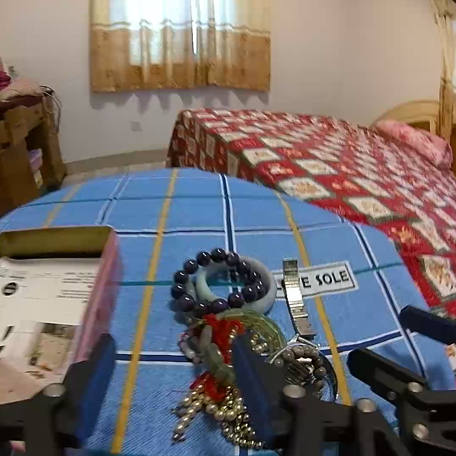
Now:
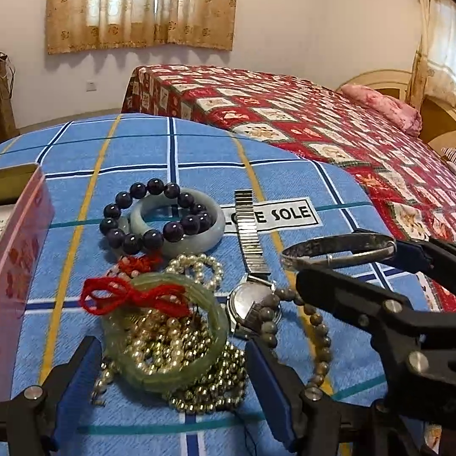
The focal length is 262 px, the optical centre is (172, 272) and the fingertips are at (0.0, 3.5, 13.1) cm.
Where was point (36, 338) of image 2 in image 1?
[115, 384]
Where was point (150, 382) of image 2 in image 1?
[214, 423]
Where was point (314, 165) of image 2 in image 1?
[354, 229]
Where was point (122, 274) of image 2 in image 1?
[192, 335]
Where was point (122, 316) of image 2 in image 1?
[194, 371]
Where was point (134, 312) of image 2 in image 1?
[203, 368]
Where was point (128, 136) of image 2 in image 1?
[186, 197]
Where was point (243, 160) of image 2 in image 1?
[291, 225]
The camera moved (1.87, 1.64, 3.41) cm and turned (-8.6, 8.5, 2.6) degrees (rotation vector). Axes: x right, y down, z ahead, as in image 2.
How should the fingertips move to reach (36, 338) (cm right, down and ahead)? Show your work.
Match in image 1: (115, 384)
Lens distortion: too large to triangulate
Estimated depth ≈ 13.8 cm
Right of the camera ≈ -8.2 cm
Down from the camera ≈ 3.9 cm
From the fingertips = (right, down, depth) − fingertips = (-8.2, 3.9, 13.8) − (0.0, 3.5, 13.1) = (-8.2, 0.4, 0.7) cm
Between the fingers? no
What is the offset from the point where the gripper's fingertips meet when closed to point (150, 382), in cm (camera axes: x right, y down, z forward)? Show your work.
Match in image 1: (214, 423)
Lens distortion: too large to triangulate
Estimated depth ≈ 11.3 cm
Right of the camera ≈ -1.0 cm
Down from the camera ≈ 5.1 cm
From the fingertips = (right, down, depth) − fingertips = (-1.0, 5.1, 11.3) − (0.0, 3.5, 13.1) = (-1.0, 1.6, -1.8) cm
Between the fingers? maybe
